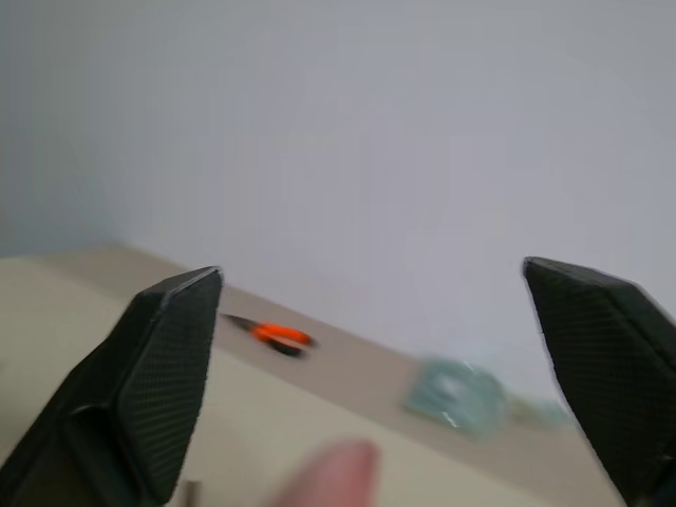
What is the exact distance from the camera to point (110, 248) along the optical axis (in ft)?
2.950

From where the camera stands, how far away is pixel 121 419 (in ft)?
0.190

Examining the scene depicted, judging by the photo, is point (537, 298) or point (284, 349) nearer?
point (537, 298)

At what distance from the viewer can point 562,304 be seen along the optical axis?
8.3 cm

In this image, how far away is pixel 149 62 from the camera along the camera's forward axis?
0.807 m

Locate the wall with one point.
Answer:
(369, 127)

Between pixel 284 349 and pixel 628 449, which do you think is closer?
pixel 628 449

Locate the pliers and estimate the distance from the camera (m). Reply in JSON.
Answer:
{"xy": [277, 335], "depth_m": 0.656}

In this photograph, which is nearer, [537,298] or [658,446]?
[658,446]

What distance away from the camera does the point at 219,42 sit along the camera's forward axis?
30.45 inches

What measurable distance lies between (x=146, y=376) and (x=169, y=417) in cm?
1.1

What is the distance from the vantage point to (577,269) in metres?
0.087

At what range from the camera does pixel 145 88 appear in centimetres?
81.8

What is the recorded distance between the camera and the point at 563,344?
0.275ft

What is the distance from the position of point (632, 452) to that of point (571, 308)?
25 mm

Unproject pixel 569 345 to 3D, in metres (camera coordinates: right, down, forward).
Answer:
(0.047, 0.018, 0.081)

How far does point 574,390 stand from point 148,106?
0.906 metres

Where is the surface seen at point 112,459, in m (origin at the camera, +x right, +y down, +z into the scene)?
(-0.032, 0.030, 0.060)

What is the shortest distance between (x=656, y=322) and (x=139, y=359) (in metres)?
0.081
